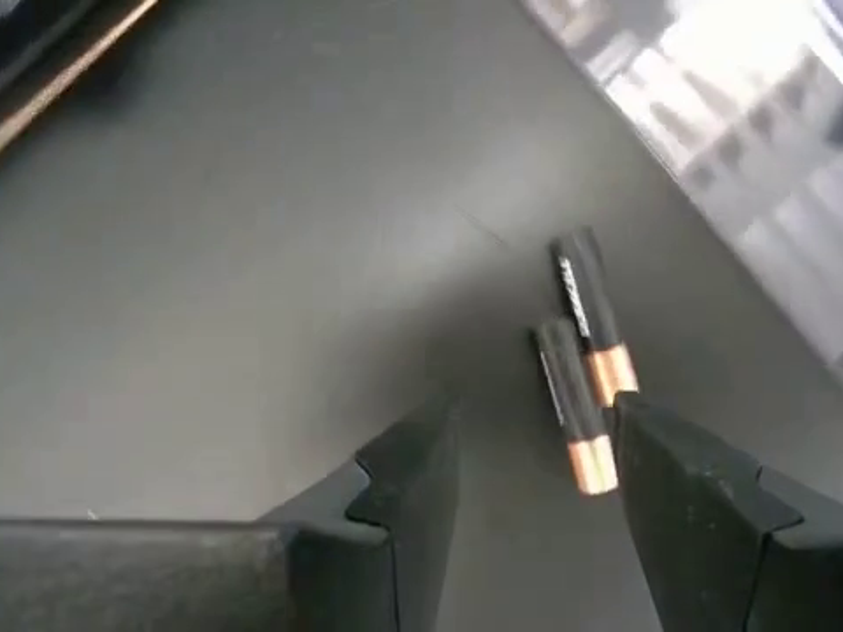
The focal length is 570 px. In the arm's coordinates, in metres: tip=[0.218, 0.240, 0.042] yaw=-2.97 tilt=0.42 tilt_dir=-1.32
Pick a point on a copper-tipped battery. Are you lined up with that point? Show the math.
Copper-tipped battery: at (557, 341)
Spot straight below the gripper: (532, 406)
Offset right in the picture ≈ 0.006 m
Offset up in the picture ≈ 0.016 m
Picture right, in the arm's axes = (cos(yaw), sin(yaw)) = (cos(-2.97), sin(-2.97)) = (-0.985, -0.171)
Picture up, in the arm's axes = (-sin(yaw), cos(yaw)) = (0.171, -0.985)
Move = offset right · picture right + offset up · picture up = 0.006 · (-0.985, -0.171) + 0.016 · (0.171, -0.985) = (-0.003, -0.017) m
Target = tip + move = (0.218, 0.240) + (-0.003, -0.017) = (0.215, 0.223) m
Distance to move = √((-0.003)² + (-0.017)²) = 0.017 m
Lined up (within 0.02 m)? 0.017 < 0.02, so yes
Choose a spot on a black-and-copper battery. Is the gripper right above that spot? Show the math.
Black-and-copper battery: at (576, 253)
Spot straight below the gripper: (532, 406)
Offset right in the picture ≈ 0.011 m
Offset up in the picture ≈ 0.038 m
Picture right, in the arm's axes = (cos(yaw), sin(yaw)) = (cos(-2.97), sin(-2.97)) = (-0.985, -0.171)
Picture up, in the arm's axes = (-sin(yaw), cos(yaw)) = (0.171, -0.985)
Move = offset right · picture right + offset up · picture up = 0.011 · (-0.985, -0.171) + 0.038 · (0.171, -0.985) = (-0.004, -0.039) m
Target = tip + move = (0.218, 0.240) + (-0.004, -0.039) = (0.214, 0.201) m
Distance to move = √((-0.004)² + (-0.039)²) = 0.039 m
Lined up (within 0.02 m)? 0.039 ≥ 0.02, so no
